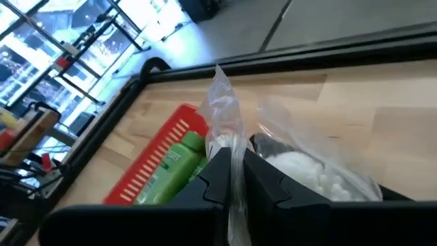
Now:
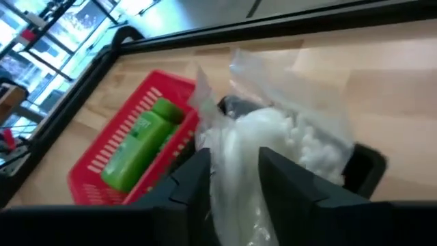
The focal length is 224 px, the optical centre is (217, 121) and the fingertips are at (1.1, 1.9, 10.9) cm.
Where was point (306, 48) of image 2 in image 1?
[329, 82]
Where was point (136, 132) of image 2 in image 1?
[166, 164]
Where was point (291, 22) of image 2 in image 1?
[311, 59]
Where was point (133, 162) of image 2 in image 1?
[164, 193]
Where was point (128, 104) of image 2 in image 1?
[158, 136]
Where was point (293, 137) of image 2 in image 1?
[322, 185]
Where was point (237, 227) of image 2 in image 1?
out of view
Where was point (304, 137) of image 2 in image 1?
[333, 185]
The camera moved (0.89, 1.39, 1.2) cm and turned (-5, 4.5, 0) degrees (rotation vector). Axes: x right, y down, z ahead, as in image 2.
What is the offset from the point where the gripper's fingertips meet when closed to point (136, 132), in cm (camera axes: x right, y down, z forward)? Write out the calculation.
In image 1: (166, 164)
Lens distortion: small
Without the rotation = (166, 164) rotated by (5, -4.5, 0) degrees = (148, 145)
Disparity in y = 145 - 132 = 13 px
Pixels from centre = 145 - 121 = 24 px
Depth = (focal length * move down - pixels from centre * move ahead) / disparity = (224 * 1.39 - 24 * 1.2) / 13 = (311.36 - 28.8) / 13 = 282.56 / 13 = 21.7 cm
Right of the camera = (x - centre x) * depth / focal length = (136 - 217) * 21.7 / 224 = -7.8 cm
Down from the camera = (y - centre y) * depth / focal length = (132 - 121) * 21.7 / 224 = 1.1 cm
Offset = (right, down, depth) - fingertips = (-7.8, 1.1, 21.7) - (1.1, 1.9, 10.9) = (-8.9, -0.8, 10.8) cm
Is that point where the fingertips would close? no
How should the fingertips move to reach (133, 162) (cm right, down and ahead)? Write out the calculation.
In image 1: (164, 193)
Lens distortion: small
Without the rotation = (164, 193) rotated by (5, -4.5, 0) degrees = (147, 173)
Disparity in x = 147 - 133 = 14 px
Pixels from centre = 147 - 217 = -70 px
Depth = (focal length * move right - pixels from centre * move ahead) / disparity = (224 * 0.89 - (-70) * 1.2) / 14 = (199.36 - (-84)) / 14 = 283.36 / 14 = 20.2 cm
Right of the camera = (x - centre x) * depth / focal length = (133 - 217) * 20.2 / 224 = -7.6 cm
Down from the camera = (y - centre y) * depth / focal length = (162 - 121) * 20.2 / 224 = 3.7 cm
Offset = (right, down, depth) - fingertips = (-7.6, 3.7, 20.2) - (1.1, 1.9, 10.9) = (-8.7, 1.8, 9.3) cm
Is that point where the fingertips would close? no
